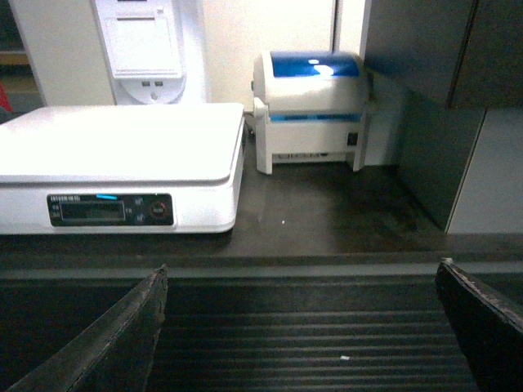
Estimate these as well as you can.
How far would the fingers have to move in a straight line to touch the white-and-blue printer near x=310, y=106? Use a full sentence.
The gap between the jaw tips and the white-and-blue printer near x=310, y=106 is about 413 millimeters.
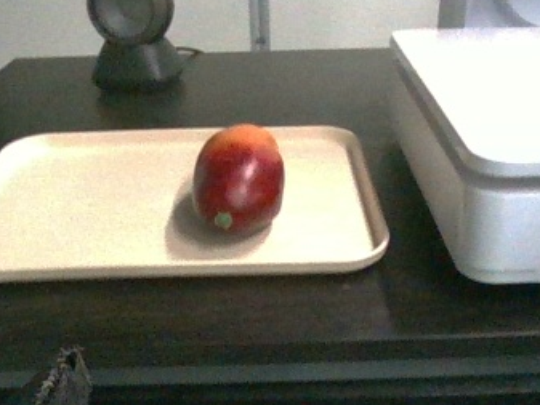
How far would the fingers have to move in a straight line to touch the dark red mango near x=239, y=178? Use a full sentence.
The gap between the jaw tips and the dark red mango near x=239, y=178 is about 316 millimeters.
